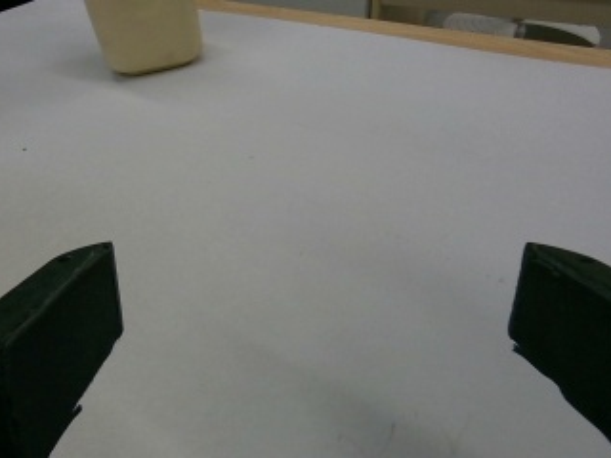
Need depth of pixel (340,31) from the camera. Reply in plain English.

About 39.4 cm from the camera.

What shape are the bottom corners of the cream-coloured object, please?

Rounded.

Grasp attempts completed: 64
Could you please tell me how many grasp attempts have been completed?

64 grasp attempts have been completed.

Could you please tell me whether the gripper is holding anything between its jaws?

No, it isn't.

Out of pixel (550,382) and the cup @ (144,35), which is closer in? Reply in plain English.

Should be pixel (550,382).

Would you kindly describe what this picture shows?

A gripper's two dark jaws are open over a mostly bare white surface, with the lower part of a cream-coloured object at the upper left and a wood-coloured edge along the back.

